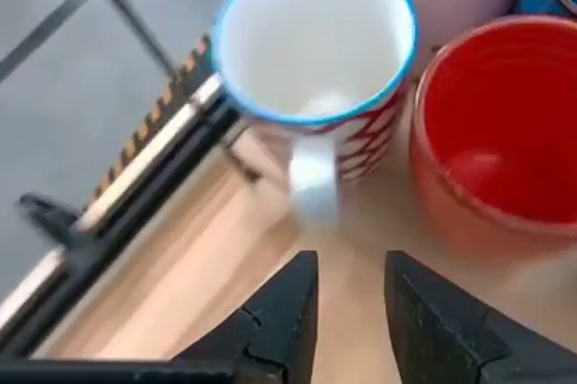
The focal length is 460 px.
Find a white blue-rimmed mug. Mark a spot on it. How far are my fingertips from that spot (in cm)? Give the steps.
Where the fingertips would meet: at (357, 272), depth: about 11.0 cm
White blue-rimmed mug: at (314, 33), depth: about 21.4 cm
Ahead = object depth - fingertip depth = 21.4 - 11.0 = 10.4 cm
Right of the fingertips: about -1.0 cm
Down from the fingertips: about -9.4 cm
Total distance = sqrt(ahead^2 + right^2 + down^2) = sqrt(10.4^2 + (-1.0)^2 + (-9.4)^2) = 14.1 cm
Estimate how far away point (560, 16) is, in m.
0.18
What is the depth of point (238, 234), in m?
0.32
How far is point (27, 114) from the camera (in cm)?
145.8
